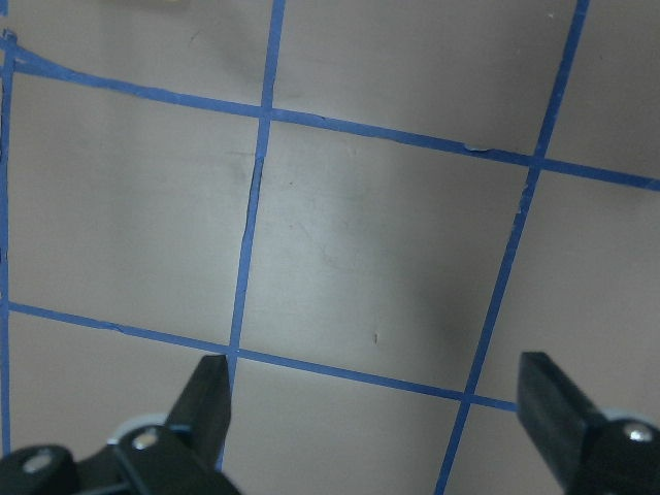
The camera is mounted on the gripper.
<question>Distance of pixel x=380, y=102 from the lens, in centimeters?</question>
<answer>41.3 centimeters</answer>
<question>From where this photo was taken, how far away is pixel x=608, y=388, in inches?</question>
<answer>18.2 inches</answer>
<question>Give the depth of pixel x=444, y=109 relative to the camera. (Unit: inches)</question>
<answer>16.2 inches</answer>
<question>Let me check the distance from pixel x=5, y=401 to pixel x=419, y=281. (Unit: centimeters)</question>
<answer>46.0 centimeters</answer>
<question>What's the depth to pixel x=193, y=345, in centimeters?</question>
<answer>48.3 centimeters</answer>
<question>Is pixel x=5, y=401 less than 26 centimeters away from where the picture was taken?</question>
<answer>no</answer>
